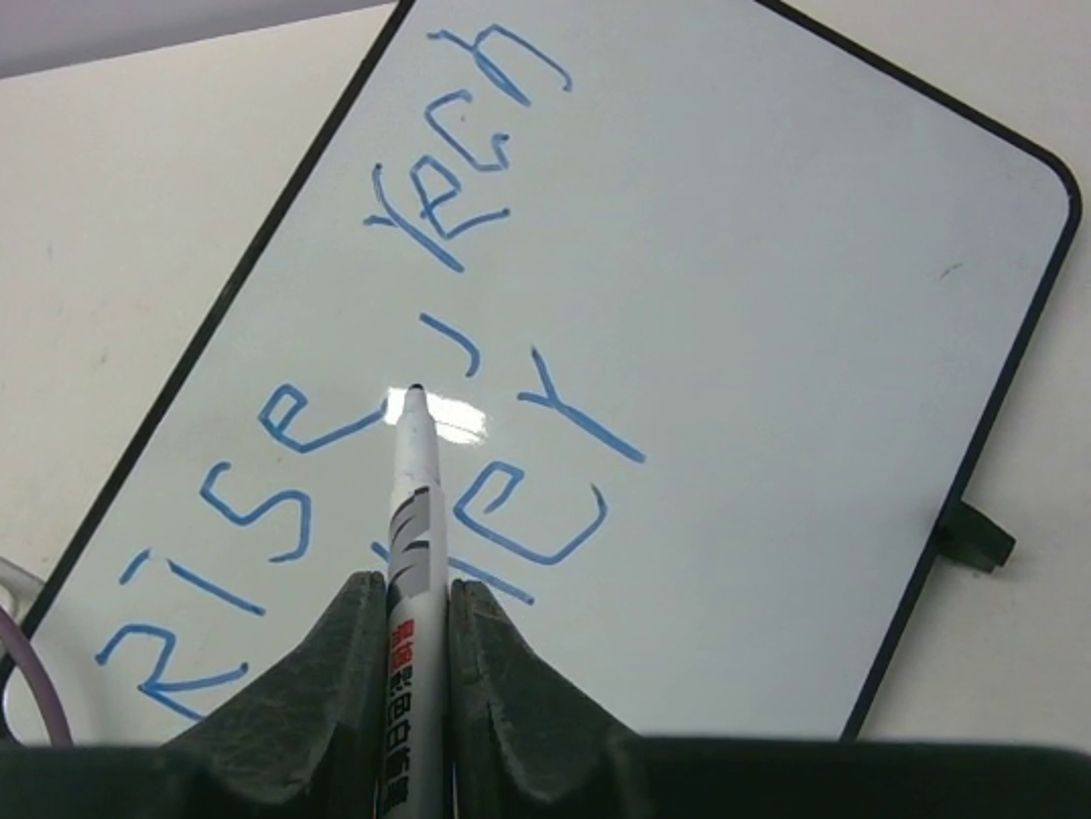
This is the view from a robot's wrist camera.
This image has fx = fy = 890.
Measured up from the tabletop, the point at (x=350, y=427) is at 14 centimetres.
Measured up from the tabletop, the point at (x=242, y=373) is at 17 centimetres.
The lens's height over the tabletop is 41 centimetres.
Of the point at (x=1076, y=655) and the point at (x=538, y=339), the point at (x=1076, y=655) is lower.
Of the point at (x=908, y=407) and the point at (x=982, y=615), the point at (x=982, y=615) is lower.
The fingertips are 28 centimetres off the tabletop.
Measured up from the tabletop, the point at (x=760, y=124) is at 9 centimetres.
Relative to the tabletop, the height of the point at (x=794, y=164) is 8 centimetres.
